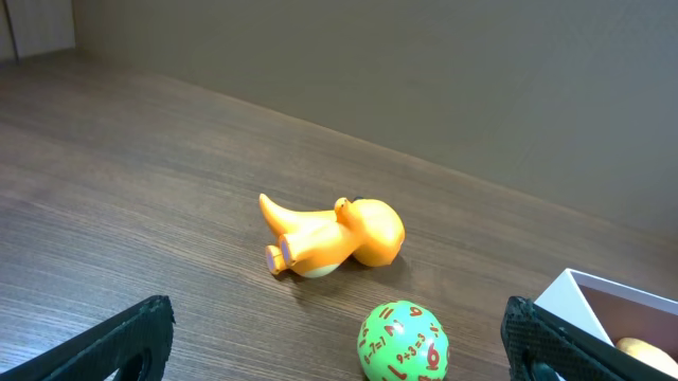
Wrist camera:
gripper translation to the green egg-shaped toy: 0.04 meters right; 0.12 meters down; 0.08 meters forward
